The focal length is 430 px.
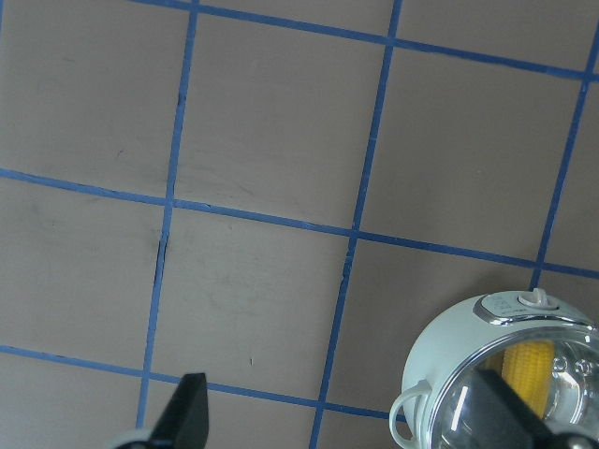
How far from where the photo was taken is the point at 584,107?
1.727ft

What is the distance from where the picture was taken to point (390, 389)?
581mm

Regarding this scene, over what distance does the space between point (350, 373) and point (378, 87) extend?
0.372 metres

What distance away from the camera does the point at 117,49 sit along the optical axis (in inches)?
20.79

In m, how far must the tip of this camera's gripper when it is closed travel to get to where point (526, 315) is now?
0.368

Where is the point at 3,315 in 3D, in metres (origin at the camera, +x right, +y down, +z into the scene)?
(-0.403, 0.124, 0.578)

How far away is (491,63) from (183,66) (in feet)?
1.226

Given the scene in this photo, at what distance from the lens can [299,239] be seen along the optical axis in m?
0.556

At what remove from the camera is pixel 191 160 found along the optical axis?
1.788ft

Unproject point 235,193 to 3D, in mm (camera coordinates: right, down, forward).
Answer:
(-87, -39, 550)

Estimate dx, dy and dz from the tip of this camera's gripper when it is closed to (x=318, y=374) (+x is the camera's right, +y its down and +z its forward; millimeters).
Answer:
(8, 144, 420)

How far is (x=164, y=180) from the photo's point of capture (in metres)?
0.549

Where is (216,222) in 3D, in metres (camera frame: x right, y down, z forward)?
(-0.111, -0.002, 0.555)

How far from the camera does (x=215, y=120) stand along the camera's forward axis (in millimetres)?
538

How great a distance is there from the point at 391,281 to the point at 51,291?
1.473 feet

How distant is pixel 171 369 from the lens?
1.915ft

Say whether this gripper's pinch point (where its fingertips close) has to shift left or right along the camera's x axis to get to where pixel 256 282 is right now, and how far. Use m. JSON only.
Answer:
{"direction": "left", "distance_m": 0.073}

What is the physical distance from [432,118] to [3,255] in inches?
22.85

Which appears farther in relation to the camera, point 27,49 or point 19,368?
point 19,368

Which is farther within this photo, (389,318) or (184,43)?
(389,318)

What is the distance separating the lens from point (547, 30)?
51.5 cm

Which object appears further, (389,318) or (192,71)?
(389,318)

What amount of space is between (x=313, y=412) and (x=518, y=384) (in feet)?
0.860

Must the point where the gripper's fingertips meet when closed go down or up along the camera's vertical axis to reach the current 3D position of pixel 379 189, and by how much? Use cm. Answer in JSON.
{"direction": "up", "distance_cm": 10.2}

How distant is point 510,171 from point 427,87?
0.485 ft
